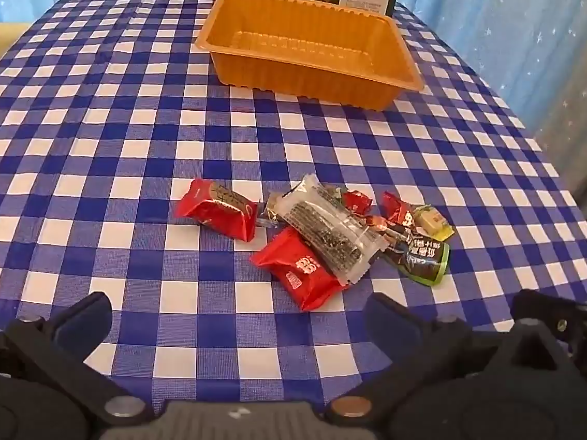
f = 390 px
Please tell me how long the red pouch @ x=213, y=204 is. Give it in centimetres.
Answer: It comes to about 6.1 centimetres.
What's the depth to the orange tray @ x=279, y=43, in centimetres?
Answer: That's 55.4 centimetres.
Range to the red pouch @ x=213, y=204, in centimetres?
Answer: That's 30.2 centimetres.
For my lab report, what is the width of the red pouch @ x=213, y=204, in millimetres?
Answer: Just about 35 millimetres.
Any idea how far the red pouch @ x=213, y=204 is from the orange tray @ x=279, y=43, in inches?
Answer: Straight line: 14.2 inches.
